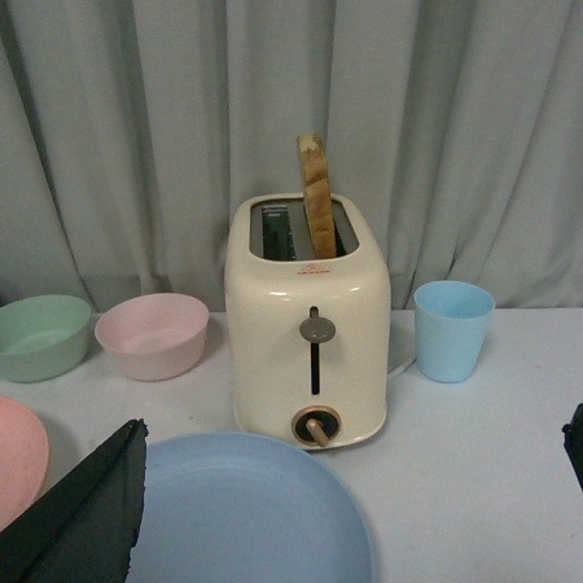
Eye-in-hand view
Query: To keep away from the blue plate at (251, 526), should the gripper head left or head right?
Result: Right.
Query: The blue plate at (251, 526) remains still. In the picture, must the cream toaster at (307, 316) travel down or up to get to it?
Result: Down.
